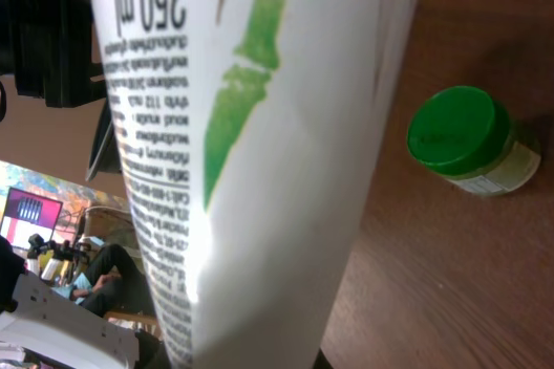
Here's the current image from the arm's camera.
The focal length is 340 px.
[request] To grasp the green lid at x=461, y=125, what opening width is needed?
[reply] 7.0 centimeters.
